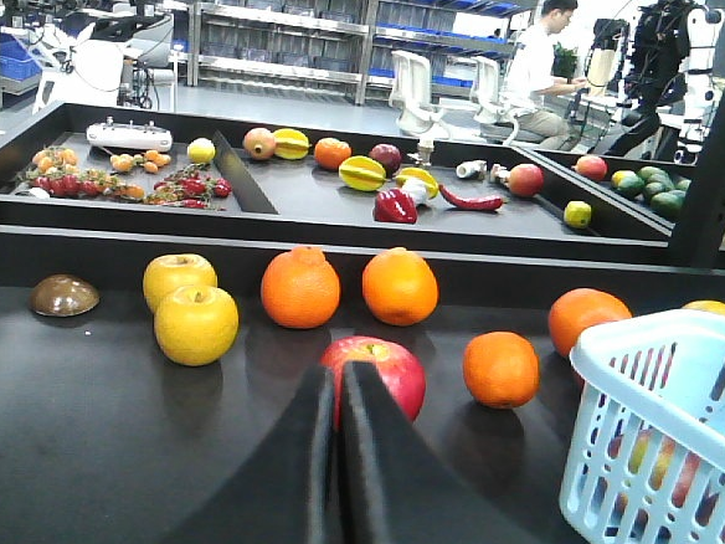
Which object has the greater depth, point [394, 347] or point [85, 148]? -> Point [85, 148].
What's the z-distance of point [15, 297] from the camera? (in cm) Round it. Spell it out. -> Sixty-nine centimetres.
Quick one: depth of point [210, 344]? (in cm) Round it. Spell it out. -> Sixty centimetres.
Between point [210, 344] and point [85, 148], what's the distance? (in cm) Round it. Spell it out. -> Eighty-nine centimetres.
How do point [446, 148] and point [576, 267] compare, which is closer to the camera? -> Point [576, 267].
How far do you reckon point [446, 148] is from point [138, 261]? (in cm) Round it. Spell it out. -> One hundred six centimetres.
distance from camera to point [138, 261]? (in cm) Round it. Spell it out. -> Seventy-three centimetres.
